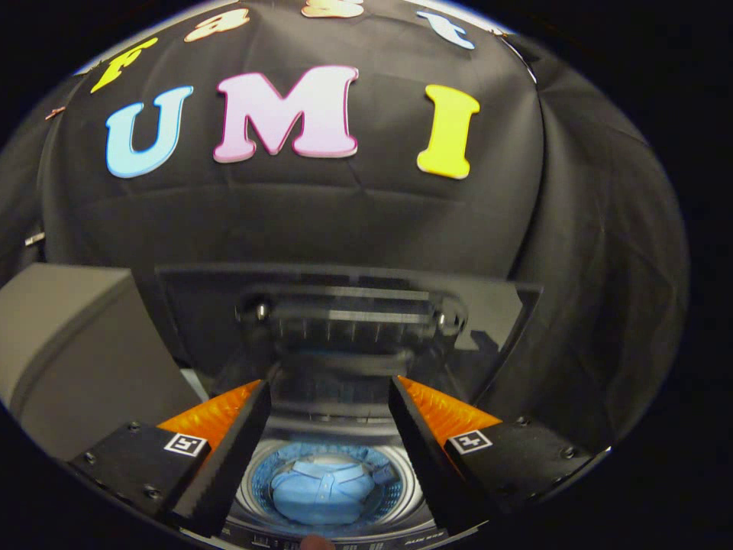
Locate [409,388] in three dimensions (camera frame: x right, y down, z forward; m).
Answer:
(0.028, 0.077, 0.134)

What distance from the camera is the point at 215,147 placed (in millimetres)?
460

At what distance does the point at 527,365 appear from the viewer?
2.159 feet

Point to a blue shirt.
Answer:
[321,488]

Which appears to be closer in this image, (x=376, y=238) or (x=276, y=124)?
(x=276, y=124)

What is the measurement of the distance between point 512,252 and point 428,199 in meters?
0.379

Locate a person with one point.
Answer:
(316, 543)

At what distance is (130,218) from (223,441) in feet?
2.685

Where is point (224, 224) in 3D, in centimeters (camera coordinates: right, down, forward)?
(-36.8, -15.7, 57.3)

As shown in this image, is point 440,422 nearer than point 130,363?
Yes

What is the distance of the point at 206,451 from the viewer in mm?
53

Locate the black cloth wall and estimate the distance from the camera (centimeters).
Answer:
(295,221), 60.6 centimeters

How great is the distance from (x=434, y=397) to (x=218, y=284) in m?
0.190

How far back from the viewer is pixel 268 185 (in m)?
0.544

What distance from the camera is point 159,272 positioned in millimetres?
174

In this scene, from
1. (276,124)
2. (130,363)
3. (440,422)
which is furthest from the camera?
(276,124)

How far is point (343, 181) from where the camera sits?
0.571 m

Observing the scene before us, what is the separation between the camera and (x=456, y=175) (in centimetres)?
59.7

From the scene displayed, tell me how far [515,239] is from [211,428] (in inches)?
34.88

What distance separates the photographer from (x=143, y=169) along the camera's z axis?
1.383 ft
